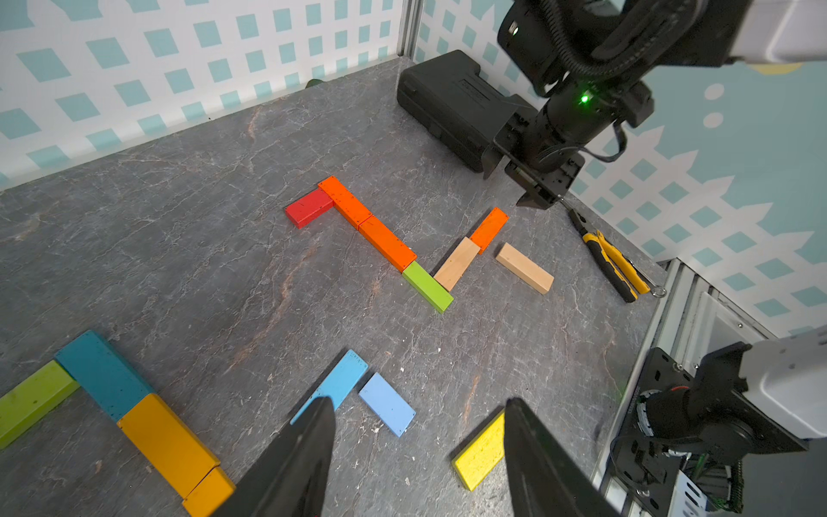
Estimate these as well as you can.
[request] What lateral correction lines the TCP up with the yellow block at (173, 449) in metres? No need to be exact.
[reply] Left by 0.22 m
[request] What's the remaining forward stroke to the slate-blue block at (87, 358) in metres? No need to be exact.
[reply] Approximately 0.14 m
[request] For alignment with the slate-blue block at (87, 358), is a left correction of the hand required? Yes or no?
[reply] Yes
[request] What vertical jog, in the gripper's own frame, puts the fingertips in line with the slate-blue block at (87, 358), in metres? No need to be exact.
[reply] Down by 0.12 m
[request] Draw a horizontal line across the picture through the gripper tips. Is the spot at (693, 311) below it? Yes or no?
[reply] No
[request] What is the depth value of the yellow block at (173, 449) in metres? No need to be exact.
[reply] Approximately 0.25 m
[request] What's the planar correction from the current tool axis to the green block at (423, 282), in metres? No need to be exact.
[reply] Right by 0.01 m, then down by 0.13 m
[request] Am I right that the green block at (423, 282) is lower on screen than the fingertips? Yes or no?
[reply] No
